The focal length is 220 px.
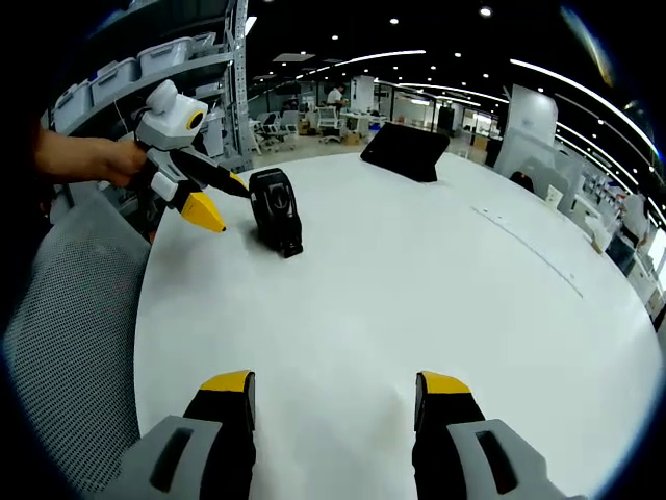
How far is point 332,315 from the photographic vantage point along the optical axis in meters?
0.19

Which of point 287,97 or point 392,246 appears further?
point 287,97

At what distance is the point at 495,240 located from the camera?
0.963 feet

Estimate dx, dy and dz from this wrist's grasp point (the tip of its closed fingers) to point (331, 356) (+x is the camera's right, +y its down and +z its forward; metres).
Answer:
(-0.008, 0.008, 0.031)

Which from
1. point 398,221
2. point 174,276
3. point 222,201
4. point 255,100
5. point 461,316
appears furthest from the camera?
point 255,100

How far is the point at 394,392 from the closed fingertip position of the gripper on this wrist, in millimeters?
49

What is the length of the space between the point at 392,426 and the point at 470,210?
398 mm

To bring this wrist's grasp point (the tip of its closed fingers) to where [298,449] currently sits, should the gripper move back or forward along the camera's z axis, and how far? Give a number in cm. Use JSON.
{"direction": "back", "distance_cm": 2.3}

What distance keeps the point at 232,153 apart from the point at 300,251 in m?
0.95

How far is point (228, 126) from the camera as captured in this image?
3.414 feet

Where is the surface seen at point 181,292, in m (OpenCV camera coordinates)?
(-0.167, 0.029, 0.195)

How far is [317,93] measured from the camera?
419.8 cm

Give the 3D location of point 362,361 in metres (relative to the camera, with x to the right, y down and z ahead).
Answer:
(0.020, 0.073, 0.154)

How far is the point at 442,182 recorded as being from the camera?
0.47 m

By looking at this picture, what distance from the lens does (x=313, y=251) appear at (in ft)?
0.82

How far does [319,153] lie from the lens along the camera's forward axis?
9.696 feet

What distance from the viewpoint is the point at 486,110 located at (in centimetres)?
342.8

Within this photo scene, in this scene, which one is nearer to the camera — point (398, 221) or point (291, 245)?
point (291, 245)

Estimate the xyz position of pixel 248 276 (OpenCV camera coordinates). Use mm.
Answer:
(-92, 12, 218)

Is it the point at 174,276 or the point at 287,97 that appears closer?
the point at 174,276

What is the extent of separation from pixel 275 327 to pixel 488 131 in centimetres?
590.1

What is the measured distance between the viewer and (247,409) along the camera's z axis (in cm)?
7.1

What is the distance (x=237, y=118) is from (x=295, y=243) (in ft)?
2.82

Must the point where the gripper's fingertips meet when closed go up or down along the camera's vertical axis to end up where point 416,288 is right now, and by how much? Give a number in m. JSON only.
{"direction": "up", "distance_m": 0.039}

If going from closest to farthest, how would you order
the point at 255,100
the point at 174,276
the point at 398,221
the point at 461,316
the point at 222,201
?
the point at 461,316, the point at 174,276, the point at 398,221, the point at 222,201, the point at 255,100

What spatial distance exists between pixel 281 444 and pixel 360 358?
3.42 inches

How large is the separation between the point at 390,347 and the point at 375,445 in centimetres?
7.9
